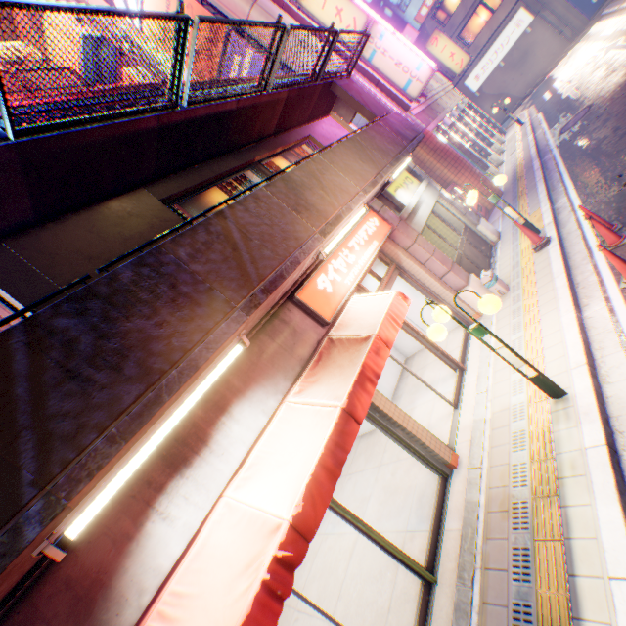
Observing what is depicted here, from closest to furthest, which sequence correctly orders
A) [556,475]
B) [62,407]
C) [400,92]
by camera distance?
[62,407], [556,475], [400,92]

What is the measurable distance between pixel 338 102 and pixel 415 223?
18.1 ft

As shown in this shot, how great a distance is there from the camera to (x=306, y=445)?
3.52 m

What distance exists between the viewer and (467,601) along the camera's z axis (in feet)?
12.5

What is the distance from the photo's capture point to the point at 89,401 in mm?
2312

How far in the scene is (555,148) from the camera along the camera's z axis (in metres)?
12.9

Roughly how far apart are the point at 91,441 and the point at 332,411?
234 centimetres

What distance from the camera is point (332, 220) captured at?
5.11m

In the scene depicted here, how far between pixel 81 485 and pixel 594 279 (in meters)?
8.11

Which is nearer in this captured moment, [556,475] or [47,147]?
[47,147]

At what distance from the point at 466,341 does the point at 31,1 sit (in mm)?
8842

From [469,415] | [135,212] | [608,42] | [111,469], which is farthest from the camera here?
[608,42]

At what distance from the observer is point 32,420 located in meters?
2.12

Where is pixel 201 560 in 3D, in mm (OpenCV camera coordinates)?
(-1010, 2256, 2848)

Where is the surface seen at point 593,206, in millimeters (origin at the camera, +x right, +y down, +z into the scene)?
(6844, -2592, 7645)

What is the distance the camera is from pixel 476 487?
4781 millimetres

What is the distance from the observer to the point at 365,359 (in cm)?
421

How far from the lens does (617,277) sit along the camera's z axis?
552 cm

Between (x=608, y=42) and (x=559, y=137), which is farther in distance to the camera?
(x=608, y=42)

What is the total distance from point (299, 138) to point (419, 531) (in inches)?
382

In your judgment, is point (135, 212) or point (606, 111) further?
point (606, 111)

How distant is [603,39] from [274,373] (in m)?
28.4

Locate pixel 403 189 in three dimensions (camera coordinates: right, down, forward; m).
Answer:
(2.72, -3.72, 9.41)
